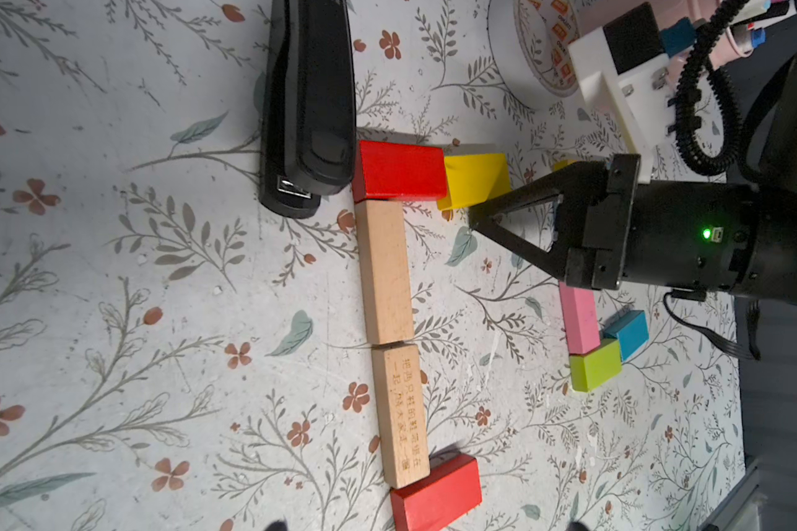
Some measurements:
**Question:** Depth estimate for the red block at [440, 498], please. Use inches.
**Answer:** 10.0

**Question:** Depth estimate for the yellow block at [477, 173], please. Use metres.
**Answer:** 0.277

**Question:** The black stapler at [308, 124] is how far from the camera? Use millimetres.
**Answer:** 174

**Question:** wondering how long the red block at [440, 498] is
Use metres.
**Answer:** 0.061

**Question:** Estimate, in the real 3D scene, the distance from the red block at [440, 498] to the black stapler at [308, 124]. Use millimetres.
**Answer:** 206

